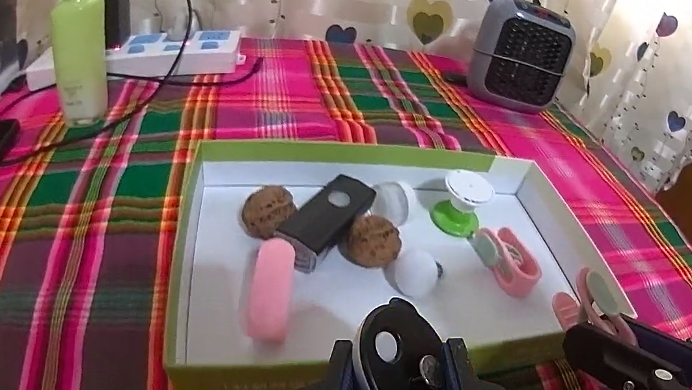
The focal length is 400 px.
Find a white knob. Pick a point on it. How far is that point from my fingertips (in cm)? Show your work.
Where the fingertips would meet: at (396, 353), depth ≈ 13.1 cm
White knob: at (414, 269), depth ≈ 20.6 cm
Forward = object depth - fingertip depth = 20.6 - 13.1 = 7.5 cm
Right of the fingertips ≈ 0.9 cm
Down from the fingertips ≈ -2.4 cm
Straight-line distance = √(forward² + right² + down²) = √(7.5² + 0.9² + (-2.4)²) = 7.9 cm
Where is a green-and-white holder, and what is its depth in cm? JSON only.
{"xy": [460, 199], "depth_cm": 24.0}
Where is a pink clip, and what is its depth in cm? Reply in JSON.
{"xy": [512, 263], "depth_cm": 23.1}
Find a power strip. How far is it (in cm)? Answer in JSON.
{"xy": [165, 49], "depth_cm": 32.1}
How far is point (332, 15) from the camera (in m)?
0.471
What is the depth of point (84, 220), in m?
0.191
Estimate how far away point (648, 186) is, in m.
0.858
